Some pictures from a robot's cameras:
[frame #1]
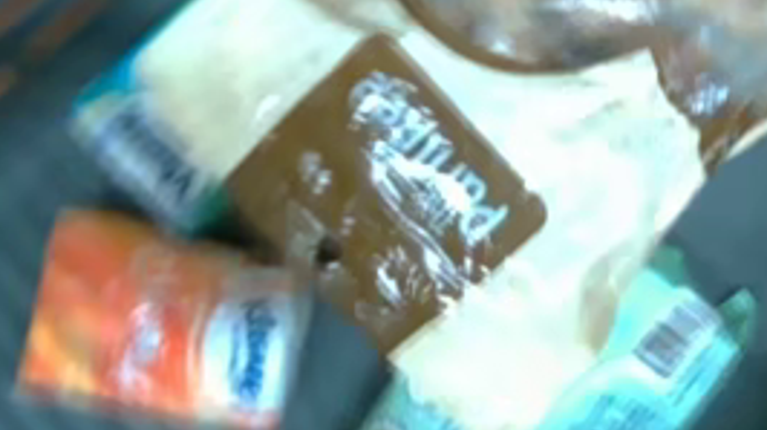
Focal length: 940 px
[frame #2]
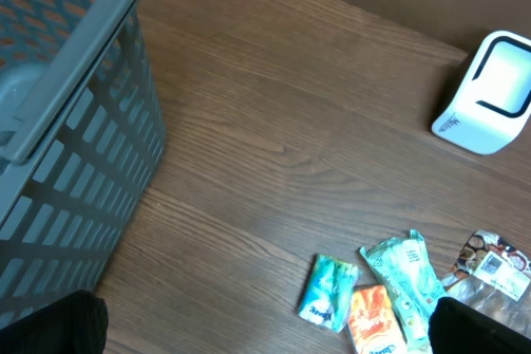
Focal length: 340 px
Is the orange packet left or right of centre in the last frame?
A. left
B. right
B
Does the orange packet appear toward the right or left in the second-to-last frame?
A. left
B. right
A
